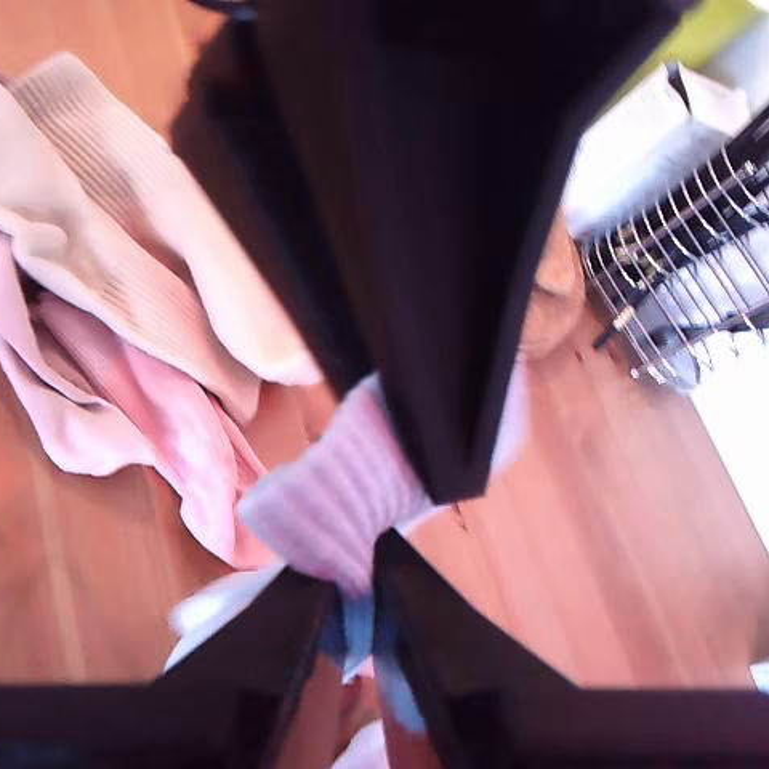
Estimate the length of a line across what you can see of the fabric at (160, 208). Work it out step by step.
Actual size: about 21.0 cm
Opposite edges: (40, 64), (305, 383)
Size in the image = sqrt((305 - 40)^2 + (383 - 64)^2) = 415 px
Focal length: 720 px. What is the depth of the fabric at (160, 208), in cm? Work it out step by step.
Distance from the camera = focal length * actual size / size in the image = 720 * 21.0 / 415 = 36.4 cm
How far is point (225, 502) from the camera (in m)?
0.328
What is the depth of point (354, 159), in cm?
9.4
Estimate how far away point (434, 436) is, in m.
0.114
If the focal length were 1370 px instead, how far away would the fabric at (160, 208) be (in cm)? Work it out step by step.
Distance from the camera = focal length * actual size / size in the image = 1370 * 21.0 / 415 = 69.3 cm
